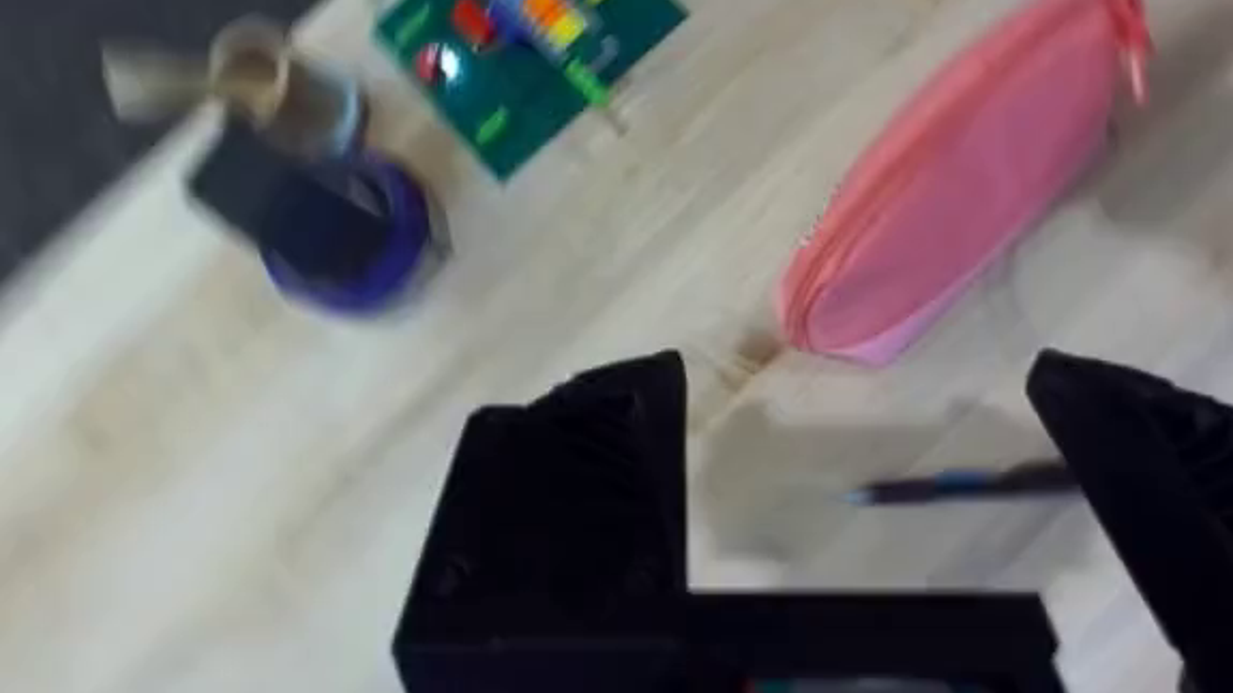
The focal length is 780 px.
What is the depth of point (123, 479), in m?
0.516
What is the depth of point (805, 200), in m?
0.460
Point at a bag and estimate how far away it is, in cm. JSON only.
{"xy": [993, 136], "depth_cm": 37.1}
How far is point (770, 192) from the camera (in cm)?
46.6
